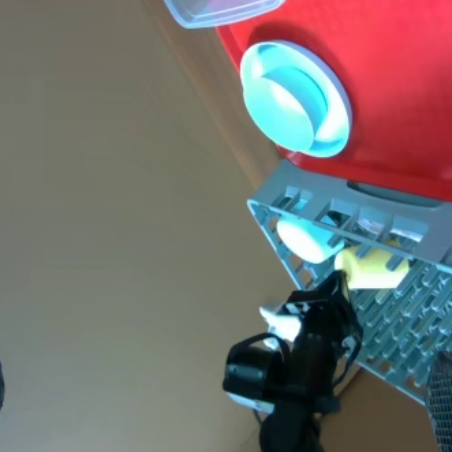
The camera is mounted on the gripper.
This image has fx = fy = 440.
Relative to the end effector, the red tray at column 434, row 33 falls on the right.
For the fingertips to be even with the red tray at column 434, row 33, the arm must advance 35.9 cm.
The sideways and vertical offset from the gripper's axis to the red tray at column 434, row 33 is 19.8 cm right and 4.9 cm up.
